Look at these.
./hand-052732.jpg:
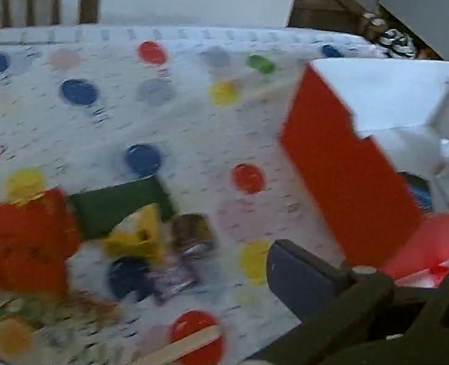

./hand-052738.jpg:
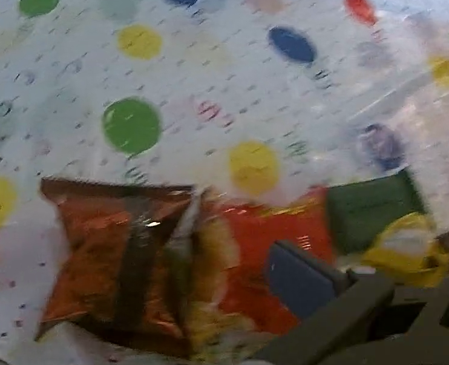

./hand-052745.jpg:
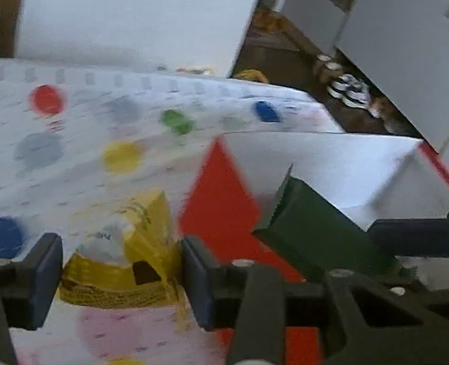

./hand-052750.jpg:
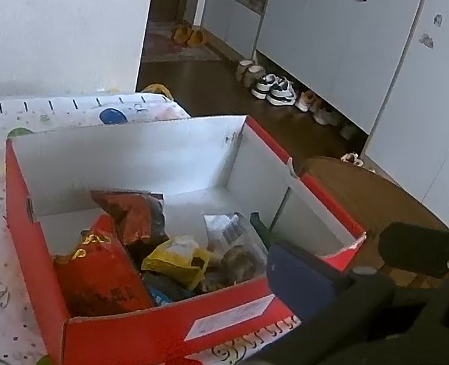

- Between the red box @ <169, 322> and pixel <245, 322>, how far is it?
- 9.8 cm.
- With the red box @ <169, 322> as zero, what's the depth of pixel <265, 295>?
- 5.3 cm.
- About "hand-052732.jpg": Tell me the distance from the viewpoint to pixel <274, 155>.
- 48.5 cm.
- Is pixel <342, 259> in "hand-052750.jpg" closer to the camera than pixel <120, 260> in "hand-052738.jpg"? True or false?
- False.
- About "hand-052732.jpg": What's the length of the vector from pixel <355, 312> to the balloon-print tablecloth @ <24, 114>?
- 43.9 cm.
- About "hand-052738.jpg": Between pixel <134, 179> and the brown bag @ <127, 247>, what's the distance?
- 8.6 cm.
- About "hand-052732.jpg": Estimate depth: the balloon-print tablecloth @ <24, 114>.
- 44.2 cm.
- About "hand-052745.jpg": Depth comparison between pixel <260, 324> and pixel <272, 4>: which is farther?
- Pixel <272, 4>.
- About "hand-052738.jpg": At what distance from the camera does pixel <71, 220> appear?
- 21.2 cm.
